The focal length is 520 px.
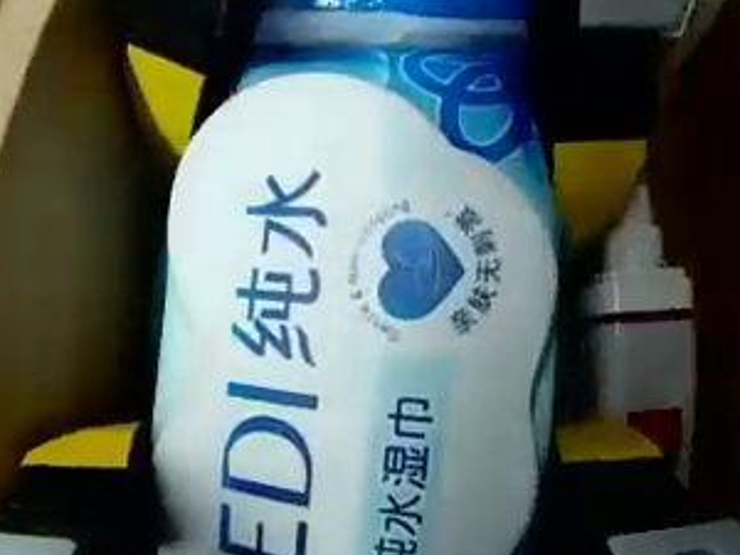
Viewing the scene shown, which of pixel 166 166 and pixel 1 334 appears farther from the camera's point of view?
pixel 166 166

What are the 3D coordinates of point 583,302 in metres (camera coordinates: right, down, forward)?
(0.051, 0.007, 0.118)

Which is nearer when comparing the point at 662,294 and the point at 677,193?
the point at 662,294

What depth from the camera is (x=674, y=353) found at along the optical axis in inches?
4.29

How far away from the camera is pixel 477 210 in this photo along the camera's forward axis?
0.287 ft

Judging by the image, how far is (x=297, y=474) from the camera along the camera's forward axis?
8.8 cm

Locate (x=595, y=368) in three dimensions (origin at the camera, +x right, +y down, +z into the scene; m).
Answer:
(0.052, 0.023, 0.113)

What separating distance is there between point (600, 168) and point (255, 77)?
0.248ft

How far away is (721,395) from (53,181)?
15.8 centimetres

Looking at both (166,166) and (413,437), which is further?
(166,166)

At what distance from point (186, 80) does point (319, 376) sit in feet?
0.215

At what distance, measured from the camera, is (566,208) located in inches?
4.12

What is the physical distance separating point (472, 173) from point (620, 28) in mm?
38

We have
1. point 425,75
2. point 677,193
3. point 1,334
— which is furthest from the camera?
point 677,193

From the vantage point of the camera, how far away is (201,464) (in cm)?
9.2

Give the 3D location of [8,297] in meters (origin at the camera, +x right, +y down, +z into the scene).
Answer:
(-0.062, 0.006, 0.075)

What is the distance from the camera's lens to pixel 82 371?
95 mm

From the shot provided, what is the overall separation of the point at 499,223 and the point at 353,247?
2.5 cm

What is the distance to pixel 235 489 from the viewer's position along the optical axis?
3.54 inches

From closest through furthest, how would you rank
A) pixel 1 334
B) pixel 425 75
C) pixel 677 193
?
1. pixel 1 334
2. pixel 425 75
3. pixel 677 193

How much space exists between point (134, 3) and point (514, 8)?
0.271 ft

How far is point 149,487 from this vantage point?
91 millimetres

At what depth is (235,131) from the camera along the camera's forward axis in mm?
98
